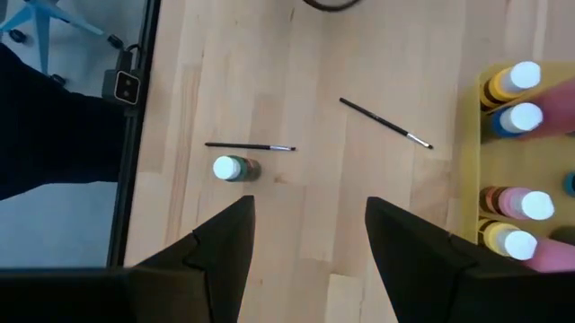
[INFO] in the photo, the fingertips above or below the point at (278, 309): above
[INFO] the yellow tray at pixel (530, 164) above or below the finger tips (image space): above
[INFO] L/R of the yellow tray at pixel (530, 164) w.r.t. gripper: right
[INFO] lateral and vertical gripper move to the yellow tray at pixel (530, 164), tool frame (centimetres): 30 to the right, 8 down
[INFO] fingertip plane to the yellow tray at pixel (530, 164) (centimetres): 24
